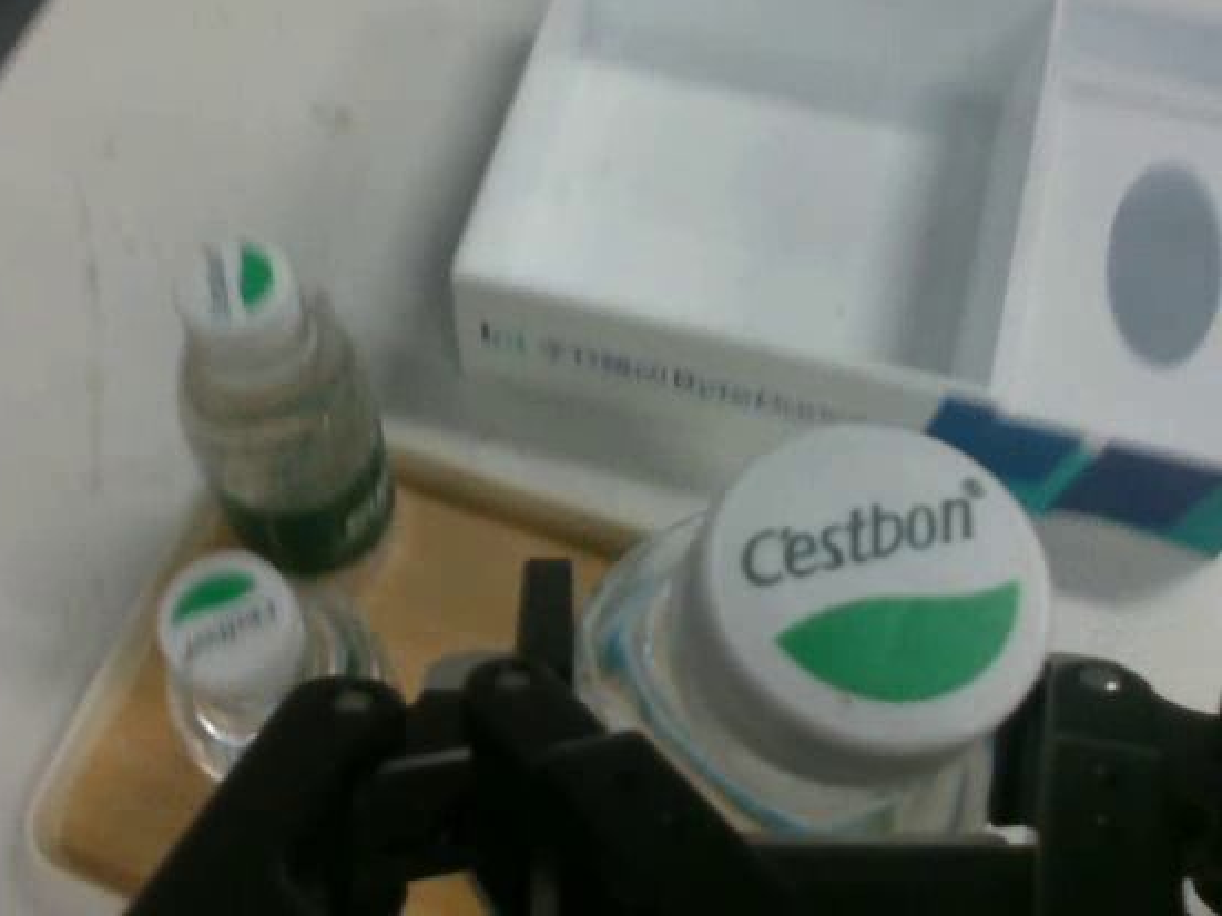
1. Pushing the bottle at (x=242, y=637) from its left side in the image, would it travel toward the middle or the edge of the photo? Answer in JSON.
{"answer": "the middle"}
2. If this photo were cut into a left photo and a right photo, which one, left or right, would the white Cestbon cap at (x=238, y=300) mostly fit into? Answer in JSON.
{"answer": "left"}
